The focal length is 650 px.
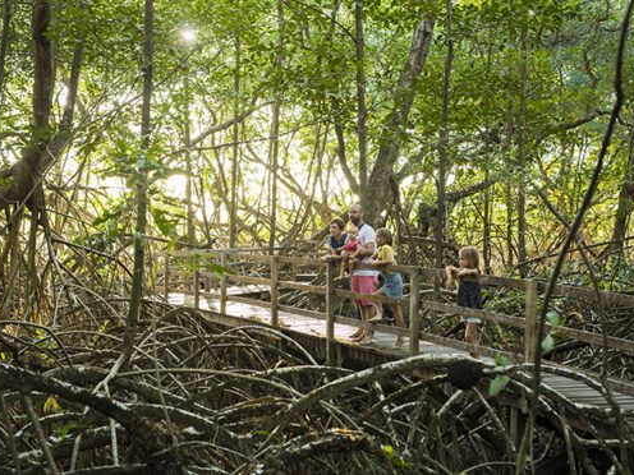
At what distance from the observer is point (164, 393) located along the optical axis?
260 cm

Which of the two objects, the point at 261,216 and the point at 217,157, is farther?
the point at 261,216

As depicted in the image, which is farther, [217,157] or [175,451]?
[217,157]

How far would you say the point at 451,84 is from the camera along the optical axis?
27.7ft

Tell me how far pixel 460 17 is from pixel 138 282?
5151mm

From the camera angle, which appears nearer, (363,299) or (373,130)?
(363,299)

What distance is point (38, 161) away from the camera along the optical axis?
4.87 m

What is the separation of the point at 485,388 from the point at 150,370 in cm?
238

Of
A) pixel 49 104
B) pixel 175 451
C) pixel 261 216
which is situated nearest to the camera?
pixel 175 451

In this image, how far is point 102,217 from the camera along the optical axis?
7.01 ft

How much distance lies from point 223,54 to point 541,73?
488 cm

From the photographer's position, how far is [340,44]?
865 cm

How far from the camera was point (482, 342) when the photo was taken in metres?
7.67

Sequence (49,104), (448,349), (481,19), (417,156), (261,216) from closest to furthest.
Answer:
(49,104), (448,349), (481,19), (417,156), (261,216)

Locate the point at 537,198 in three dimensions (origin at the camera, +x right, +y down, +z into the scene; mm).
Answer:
(3212, -568, 9551)

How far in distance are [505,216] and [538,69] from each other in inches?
204

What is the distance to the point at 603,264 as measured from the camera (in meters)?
8.11

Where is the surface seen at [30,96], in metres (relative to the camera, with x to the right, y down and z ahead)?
(-4.09, -2.01, 9.21)

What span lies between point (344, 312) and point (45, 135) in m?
4.82

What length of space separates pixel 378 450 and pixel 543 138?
8270mm

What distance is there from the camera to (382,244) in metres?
5.85

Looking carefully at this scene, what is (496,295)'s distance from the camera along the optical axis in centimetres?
767

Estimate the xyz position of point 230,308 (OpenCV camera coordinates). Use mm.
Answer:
(-1108, 911, 8341)
